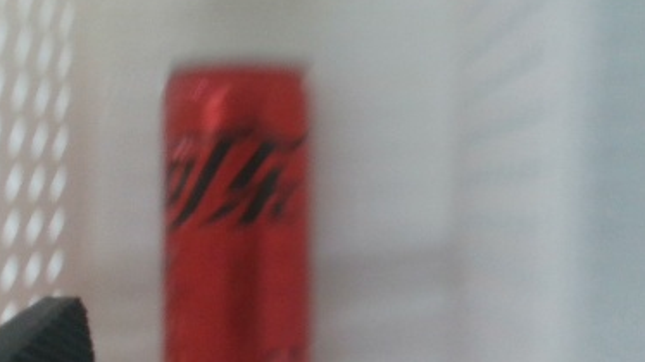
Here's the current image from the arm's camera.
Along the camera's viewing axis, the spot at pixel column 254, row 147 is 263 millimetres out.
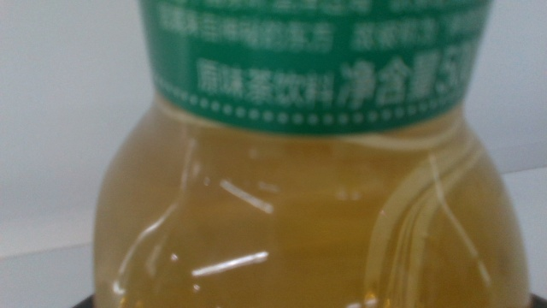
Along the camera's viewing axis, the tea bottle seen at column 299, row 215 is 271 millimetres out.
